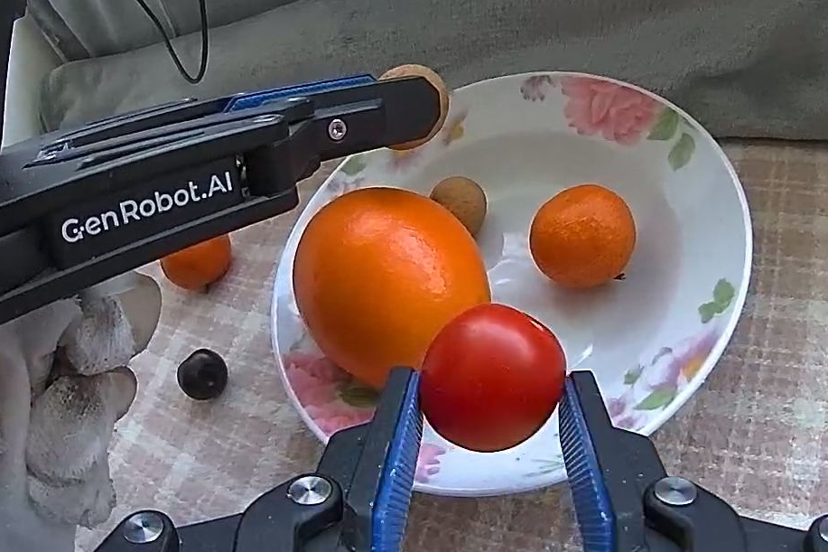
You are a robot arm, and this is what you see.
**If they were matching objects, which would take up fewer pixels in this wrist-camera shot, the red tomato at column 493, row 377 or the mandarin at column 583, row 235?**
the mandarin

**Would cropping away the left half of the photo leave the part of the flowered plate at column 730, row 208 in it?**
yes

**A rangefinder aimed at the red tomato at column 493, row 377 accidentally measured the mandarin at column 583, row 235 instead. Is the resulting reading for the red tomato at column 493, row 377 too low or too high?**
too high

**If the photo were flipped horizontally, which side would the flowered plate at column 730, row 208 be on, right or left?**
left

